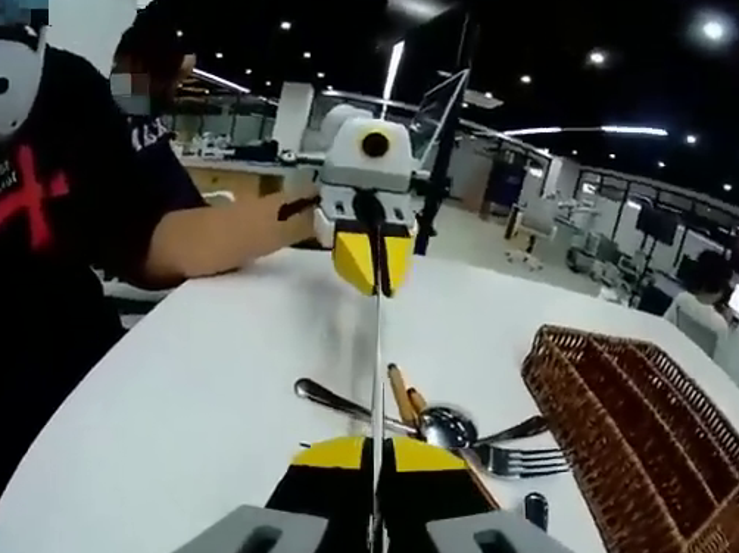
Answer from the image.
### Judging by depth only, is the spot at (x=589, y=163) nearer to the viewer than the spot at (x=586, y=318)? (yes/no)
no

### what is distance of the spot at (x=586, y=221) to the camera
The camera sees the spot at (x=586, y=221) at a depth of 14.8ft.

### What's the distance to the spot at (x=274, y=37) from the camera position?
The spot at (x=274, y=37) sits 11.7ft from the camera.

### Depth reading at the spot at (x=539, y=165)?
From the viewpoint of this photo, the spot at (x=539, y=165) is 16.2ft away.

